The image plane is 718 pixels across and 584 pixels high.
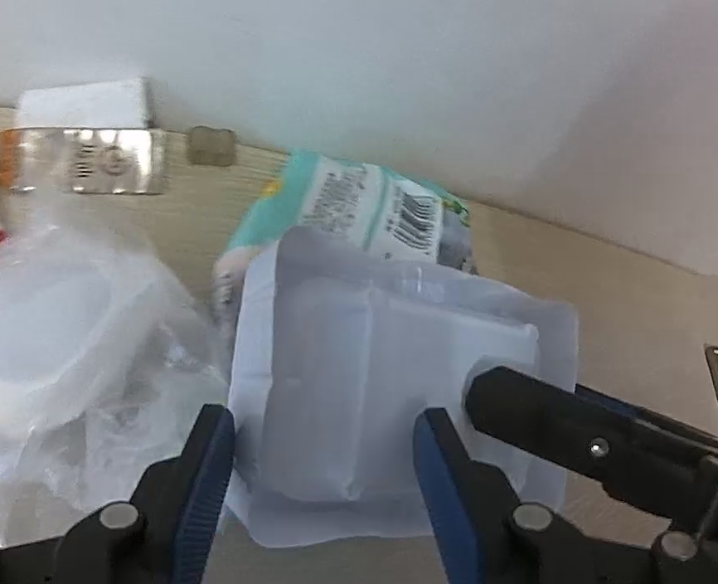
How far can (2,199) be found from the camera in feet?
0.678

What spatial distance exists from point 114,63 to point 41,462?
20.0cm

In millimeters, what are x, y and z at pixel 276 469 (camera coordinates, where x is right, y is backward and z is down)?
(-20, -118, 44)

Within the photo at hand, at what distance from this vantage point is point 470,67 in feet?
0.884

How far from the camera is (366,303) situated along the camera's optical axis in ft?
0.451

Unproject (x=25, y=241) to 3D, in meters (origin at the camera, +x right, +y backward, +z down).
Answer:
(-0.160, -0.206, -0.024)

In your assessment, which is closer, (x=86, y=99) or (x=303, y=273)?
(x=303, y=273)

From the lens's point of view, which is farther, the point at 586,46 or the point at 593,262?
the point at 593,262

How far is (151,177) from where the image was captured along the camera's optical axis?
25.6cm

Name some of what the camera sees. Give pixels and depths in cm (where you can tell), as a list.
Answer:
- silver tube [93,158]: 23.3 cm
- clear plastic blister tray [391,377]
- crumpled clear bag [60,352]

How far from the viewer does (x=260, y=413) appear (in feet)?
0.385

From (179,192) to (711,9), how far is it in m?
0.355

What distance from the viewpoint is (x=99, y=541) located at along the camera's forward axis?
6.5 cm

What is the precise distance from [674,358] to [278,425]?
495mm

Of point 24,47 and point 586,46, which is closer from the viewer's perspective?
point 24,47

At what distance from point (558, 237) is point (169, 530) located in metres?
0.422

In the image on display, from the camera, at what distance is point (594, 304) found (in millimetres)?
416

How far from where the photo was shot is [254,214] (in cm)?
23.3
